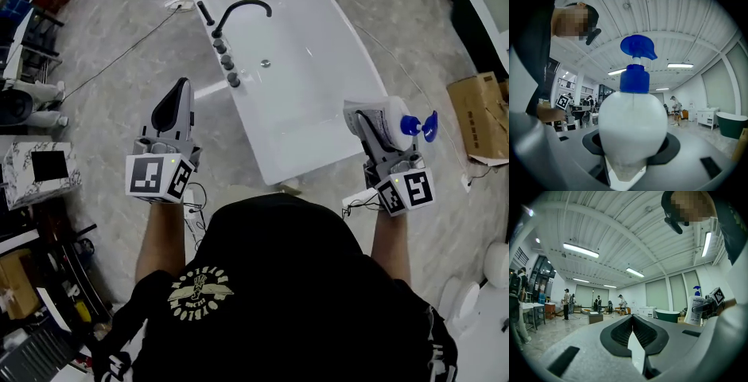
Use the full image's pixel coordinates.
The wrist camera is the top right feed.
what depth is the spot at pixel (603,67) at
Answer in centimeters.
Maybe 223.9 cm.
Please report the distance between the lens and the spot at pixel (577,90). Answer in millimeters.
That's 1753 mm.
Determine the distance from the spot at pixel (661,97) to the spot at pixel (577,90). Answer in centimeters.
About 679.7 cm.
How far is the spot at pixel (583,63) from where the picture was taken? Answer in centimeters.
The depth is 156.9 cm.
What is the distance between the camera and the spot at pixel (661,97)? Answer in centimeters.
Around 570.5 cm.
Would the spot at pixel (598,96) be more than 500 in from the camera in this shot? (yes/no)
No.
